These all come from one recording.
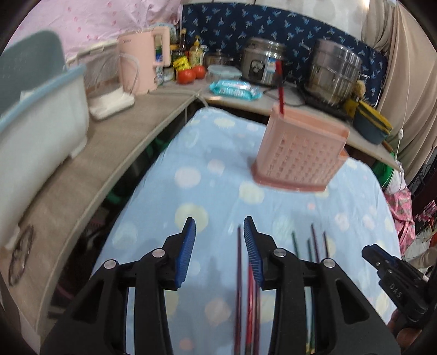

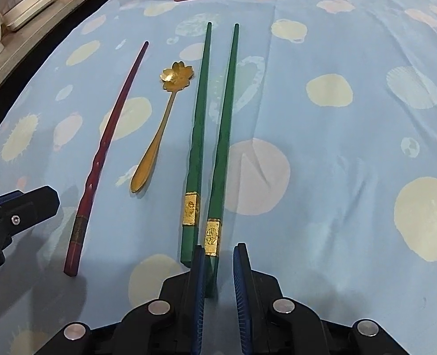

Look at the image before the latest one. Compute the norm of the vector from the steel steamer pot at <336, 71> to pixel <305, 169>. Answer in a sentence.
I get 62.3 cm.
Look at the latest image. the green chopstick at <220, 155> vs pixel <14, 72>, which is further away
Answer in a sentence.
It's pixel <14, 72>.
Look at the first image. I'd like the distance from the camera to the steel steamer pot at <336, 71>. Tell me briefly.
Somewhere near 50.0 cm.
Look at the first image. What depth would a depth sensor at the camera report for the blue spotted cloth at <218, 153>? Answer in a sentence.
It's about 36.7 cm away.
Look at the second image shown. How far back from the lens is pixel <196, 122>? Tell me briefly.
18.1 cm or so.
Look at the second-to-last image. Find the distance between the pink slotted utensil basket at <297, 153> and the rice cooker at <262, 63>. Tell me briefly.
64.0 cm or so.
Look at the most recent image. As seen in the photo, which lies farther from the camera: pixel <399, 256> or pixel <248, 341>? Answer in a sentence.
Pixel <399, 256> is the farther one.
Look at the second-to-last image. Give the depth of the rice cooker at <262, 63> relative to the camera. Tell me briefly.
About 65.0 cm.
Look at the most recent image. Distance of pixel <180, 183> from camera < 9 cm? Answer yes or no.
no
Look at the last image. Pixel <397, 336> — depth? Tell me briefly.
Maybe 9.1 cm.
